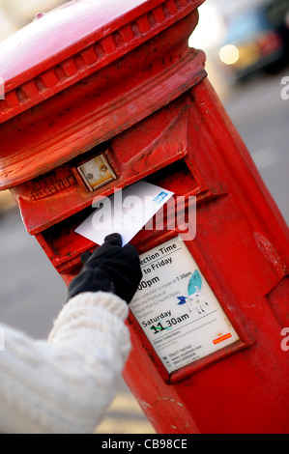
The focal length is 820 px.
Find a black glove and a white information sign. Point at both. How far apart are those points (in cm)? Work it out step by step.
Black glove: pixel (109, 269), depth ≈ 113.3 cm
White information sign: pixel (179, 307), depth ≈ 123.8 cm
Difference in the image plane ≈ 11.9 cm
Depth difference = 123.8 - 113.3 = 10.5 cm
Distance = √(difference in the image plane² + depth difference²) = √(11.9² + 10.5²) = 15.9 cm
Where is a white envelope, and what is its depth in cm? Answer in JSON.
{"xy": [124, 212], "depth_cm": 120.8}
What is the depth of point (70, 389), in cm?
98.6
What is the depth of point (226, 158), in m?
1.245
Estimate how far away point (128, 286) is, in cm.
114.1
